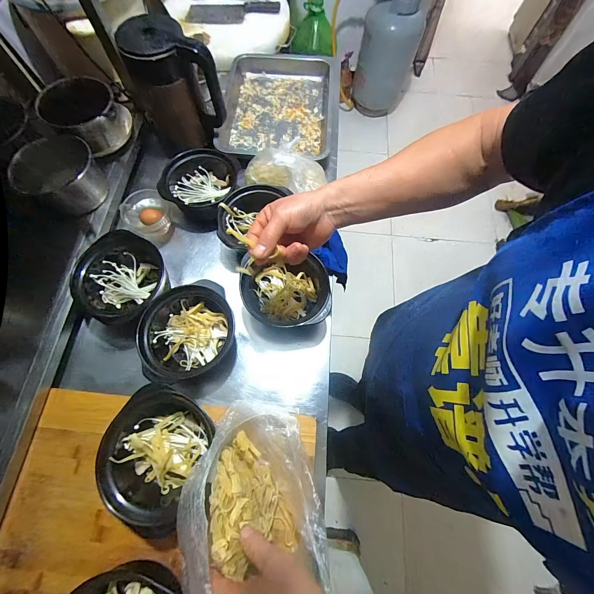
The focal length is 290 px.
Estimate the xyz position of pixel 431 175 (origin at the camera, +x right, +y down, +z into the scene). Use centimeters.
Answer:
(17.4, -15.8, 37.1)

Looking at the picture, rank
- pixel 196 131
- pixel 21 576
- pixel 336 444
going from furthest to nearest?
pixel 336 444 → pixel 196 131 → pixel 21 576

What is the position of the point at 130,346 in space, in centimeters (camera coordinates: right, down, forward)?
(-34.3, 10.1, 58.8)

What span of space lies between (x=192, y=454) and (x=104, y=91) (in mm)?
824

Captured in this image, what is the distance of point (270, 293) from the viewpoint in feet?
1.97

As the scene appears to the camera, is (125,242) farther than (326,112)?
No

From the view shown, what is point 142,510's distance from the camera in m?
0.40

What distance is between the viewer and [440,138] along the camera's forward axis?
367 mm

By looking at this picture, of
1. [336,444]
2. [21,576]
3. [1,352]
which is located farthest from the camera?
[336,444]

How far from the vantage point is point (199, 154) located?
669mm

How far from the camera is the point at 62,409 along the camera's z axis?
51.2 cm

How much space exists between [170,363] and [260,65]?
86.6 cm

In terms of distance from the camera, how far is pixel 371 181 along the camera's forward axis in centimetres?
37.9

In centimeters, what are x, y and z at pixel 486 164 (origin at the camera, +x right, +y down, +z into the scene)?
(23.3, -16.3, 35.3)

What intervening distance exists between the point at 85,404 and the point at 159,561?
0.929ft

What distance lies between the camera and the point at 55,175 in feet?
1.99

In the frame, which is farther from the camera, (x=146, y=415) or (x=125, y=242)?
(x=125, y=242)

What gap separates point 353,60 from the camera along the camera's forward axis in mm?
1660

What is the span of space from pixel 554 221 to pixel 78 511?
28.36 inches

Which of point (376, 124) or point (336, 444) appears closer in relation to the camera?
point (336, 444)

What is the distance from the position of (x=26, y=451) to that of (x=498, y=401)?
0.71 meters

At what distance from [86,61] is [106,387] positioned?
0.74m

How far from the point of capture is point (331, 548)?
3.325 feet
